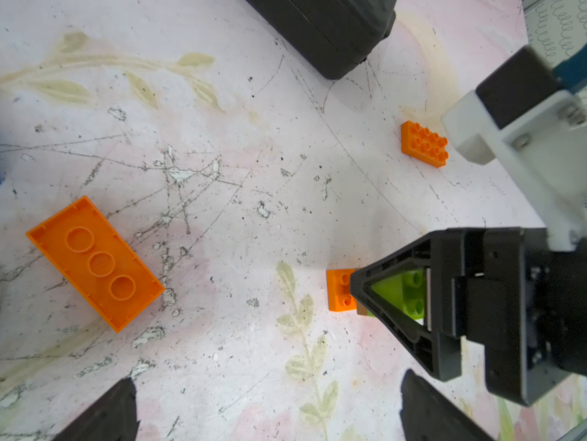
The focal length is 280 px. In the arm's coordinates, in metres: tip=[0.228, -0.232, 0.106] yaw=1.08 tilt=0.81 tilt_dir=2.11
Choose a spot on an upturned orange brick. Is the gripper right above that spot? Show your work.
Upturned orange brick: pixel (96, 262)
Spot straight below the gripper: (202, 350)
Error right in the picture ≈ -0.062 m
Error up in the picture ≈ 0.048 m
Picture right, in the arm's axes = (cos(yaw), sin(yaw)) = (cos(1.08), sin(1.08)) = (0.471, 0.882)
Picture up, in the arm's axes = (-sin(yaw), cos(yaw)) = (-0.882, 0.471)
Move = error right * picture right + error up * picture up = -0.062 * (0.471, 0.882) + 0.048 * (-0.882, 0.471) = (-0.072, -0.032) m
New position = tip + move = (0.228, -0.232) + (-0.072, -0.032) = (0.156, -0.264) m
Distance to move = sqrt((-0.072)^2 + (-0.032)^2) = 0.079 m
Lined up (within 0.02 m)? 0.079 >= 0.02, so no
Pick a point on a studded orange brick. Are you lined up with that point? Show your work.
Studded orange brick: pixel (425, 143)
Spot straight below the gripper: (202, 350)
Error right in the picture ≈ 0.228 m
Error up in the picture ≈ 0.184 m
Picture right, in the arm's axes = (cos(yaw), sin(yaw)) = (cos(1.08), sin(1.08)) = (0.471, 0.882)
Picture up, in the arm's axes = (-sin(yaw), cos(yaw)) = (-0.882, 0.471)
Move = error right * picture right + error up * picture up = 0.228 * (0.471, 0.882) + 0.184 * (-0.882, 0.471) = (-0.055, 0.288) m
New position = tip + move = (0.228, -0.232) + (-0.055, 0.288) = (0.173, 0.056) m
Distance to move = sqrt((-0.055)^2 + 0.288^2) = 0.293 m
Lined up (within 0.02 m)? 0.293 >= 0.02, so no
